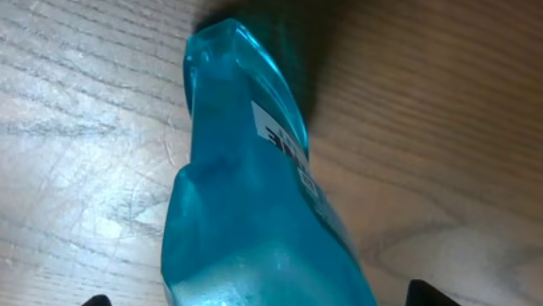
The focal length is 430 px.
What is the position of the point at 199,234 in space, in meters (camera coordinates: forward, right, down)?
(0.078, -0.013, 0.015)

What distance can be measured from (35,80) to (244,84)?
10.5 cm

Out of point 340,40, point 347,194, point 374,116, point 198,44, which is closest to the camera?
point 198,44

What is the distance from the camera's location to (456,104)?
0.708ft

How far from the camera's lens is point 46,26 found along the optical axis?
168 mm

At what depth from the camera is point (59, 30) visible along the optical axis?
0.557 feet

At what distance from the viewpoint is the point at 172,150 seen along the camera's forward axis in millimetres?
205

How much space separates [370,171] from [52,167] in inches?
6.22

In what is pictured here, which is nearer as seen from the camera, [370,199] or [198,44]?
[198,44]

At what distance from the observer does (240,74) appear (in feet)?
0.45

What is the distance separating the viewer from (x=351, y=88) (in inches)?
7.98

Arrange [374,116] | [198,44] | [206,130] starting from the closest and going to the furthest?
[206,130] < [198,44] < [374,116]

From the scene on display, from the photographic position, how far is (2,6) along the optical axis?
162mm

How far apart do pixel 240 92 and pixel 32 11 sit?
101mm

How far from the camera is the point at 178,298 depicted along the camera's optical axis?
7.2 cm

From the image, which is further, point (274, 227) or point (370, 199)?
point (370, 199)

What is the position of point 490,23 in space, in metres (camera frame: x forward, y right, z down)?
(0.196, 0.096, -0.057)

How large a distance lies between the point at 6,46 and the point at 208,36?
0.08 metres

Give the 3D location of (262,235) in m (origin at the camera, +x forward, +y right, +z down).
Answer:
(0.074, -0.002, 0.014)

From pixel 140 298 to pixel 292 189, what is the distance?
20.4 cm

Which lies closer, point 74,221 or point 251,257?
point 251,257

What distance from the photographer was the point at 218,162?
0.09 metres

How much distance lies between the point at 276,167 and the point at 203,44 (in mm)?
92
